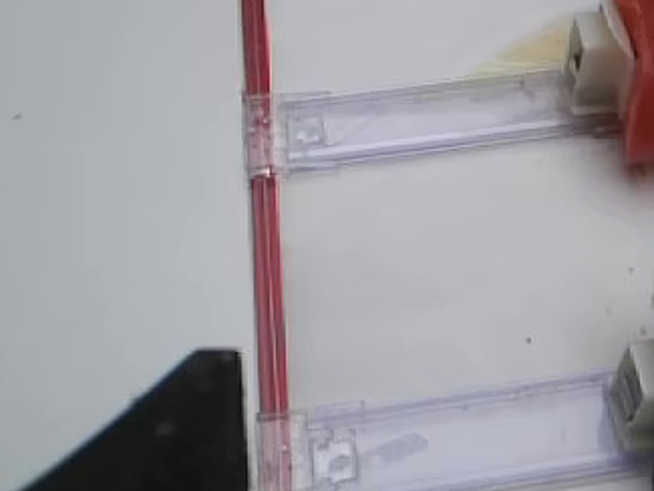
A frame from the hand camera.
**The surface at [87, 391] is less than 10 inches from camera, true?**
nope

**The surface at [522, 59] is less than 10 inches from camera, true?**
nope

**The surface at [296, 218] is less than 30 inches from camera, true?**
yep

**The surface at [570, 316] is less than 6 inches from camera, true?**
nope

**The surface at [278, 168] is less than 30 inches from camera, true?**
yep

**The surface at [604, 192] is less than 10 inches from camera, true?**
nope

**Roughly how far is the surface at [87, 391] from the surface at [278, 168] in the actual scene in inches?**
4.4

